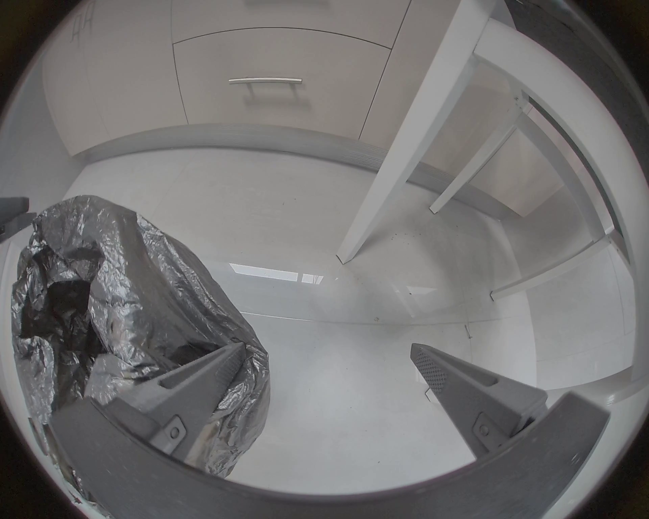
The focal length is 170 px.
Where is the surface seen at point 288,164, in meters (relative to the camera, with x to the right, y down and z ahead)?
(-0.103, -0.272, 0.454)

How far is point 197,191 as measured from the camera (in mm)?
361

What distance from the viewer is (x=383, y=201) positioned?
195mm

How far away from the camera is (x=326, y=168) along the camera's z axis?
0.474 meters

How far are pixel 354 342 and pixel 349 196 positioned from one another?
34.6cm

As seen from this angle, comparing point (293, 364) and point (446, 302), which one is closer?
point (293, 364)

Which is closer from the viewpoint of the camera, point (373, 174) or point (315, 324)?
point (315, 324)

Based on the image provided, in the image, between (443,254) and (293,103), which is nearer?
(293,103)

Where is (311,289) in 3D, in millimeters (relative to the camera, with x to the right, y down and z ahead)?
(-23, 54, 315)

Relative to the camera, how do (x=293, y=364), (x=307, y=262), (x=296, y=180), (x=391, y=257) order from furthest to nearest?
(x=296, y=180) > (x=391, y=257) > (x=307, y=262) > (x=293, y=364)

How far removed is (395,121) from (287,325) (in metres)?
0.487

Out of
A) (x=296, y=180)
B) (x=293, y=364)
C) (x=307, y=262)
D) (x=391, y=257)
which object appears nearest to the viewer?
(x=293, y=364)

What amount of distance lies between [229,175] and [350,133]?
0.326m

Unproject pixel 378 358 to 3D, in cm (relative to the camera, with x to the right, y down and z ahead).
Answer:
(9.7, 17.8, 28.2)

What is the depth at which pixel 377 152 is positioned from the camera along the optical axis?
45.1cm

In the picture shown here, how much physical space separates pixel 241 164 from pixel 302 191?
20.2 cm

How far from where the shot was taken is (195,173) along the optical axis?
0.383 meters

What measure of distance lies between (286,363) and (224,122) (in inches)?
21.61

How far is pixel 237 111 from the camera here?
30.8 cm

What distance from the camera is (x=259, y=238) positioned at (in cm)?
33.9

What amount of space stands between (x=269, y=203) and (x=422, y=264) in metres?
0.391

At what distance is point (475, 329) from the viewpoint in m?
0.345

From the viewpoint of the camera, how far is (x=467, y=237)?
486 mm
